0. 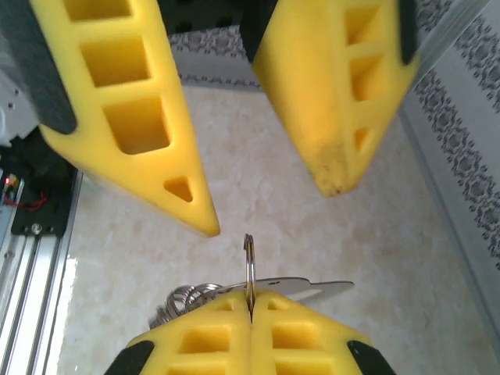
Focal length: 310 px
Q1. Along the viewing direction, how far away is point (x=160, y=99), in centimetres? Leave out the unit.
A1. 6.0

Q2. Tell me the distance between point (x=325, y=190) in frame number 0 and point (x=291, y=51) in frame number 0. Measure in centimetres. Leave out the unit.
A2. 4.0

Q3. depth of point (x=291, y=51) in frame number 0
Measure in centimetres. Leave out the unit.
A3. 8.6

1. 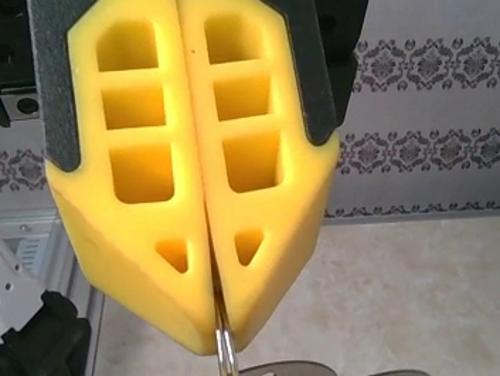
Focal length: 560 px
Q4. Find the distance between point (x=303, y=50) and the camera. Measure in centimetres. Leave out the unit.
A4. 10.4

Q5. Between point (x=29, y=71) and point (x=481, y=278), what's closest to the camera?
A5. point (x=29, y=71)

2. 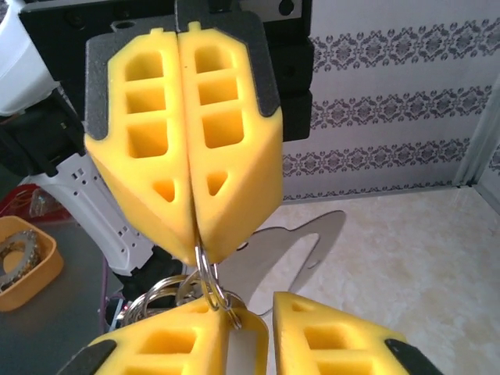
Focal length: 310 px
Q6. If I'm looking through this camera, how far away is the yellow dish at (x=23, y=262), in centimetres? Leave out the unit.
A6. 64.8

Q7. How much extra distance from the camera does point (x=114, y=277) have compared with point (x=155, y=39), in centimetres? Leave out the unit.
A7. 57.0

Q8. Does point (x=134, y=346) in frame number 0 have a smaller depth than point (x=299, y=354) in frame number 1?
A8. yes

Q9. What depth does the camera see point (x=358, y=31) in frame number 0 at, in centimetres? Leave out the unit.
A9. 7.7

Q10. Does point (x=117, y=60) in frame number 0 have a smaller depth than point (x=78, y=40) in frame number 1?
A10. yes

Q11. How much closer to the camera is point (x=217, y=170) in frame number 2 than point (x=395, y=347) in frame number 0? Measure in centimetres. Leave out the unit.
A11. 42.4

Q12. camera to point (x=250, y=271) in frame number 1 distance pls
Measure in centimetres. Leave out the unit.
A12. 9.0

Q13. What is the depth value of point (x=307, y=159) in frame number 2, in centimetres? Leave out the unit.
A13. 77.7

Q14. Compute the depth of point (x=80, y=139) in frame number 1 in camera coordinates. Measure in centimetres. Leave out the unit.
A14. 9.3

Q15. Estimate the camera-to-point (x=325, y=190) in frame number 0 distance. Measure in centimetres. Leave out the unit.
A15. 8.8

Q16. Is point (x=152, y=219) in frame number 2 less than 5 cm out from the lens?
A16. no

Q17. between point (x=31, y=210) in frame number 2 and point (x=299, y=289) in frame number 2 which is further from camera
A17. point (x=31, y=210) in frame number 2

